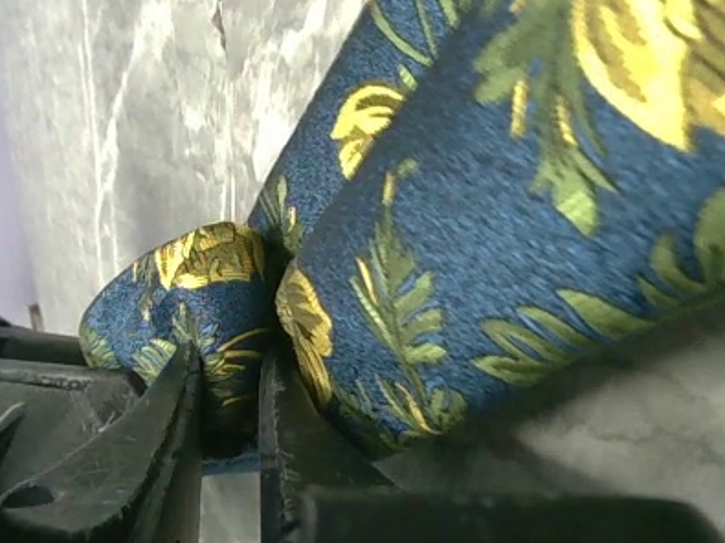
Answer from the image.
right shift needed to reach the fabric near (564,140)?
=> yep
